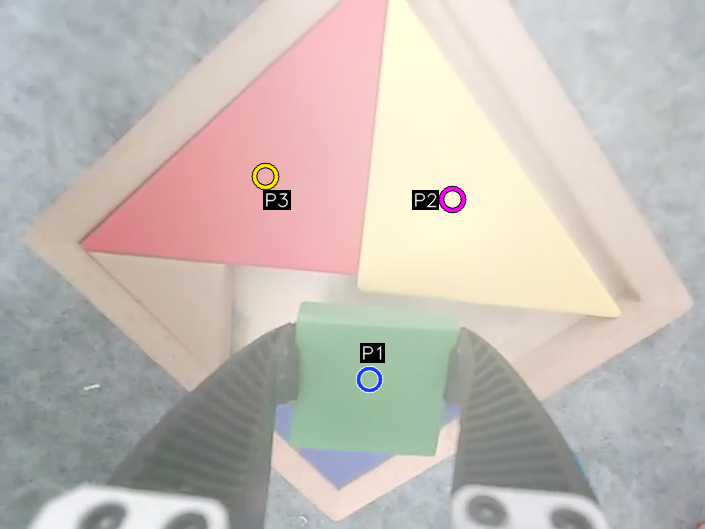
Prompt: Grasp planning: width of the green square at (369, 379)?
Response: Approximately 3.4 cm

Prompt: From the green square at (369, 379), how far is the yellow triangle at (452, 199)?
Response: Approximately 4.7 cm

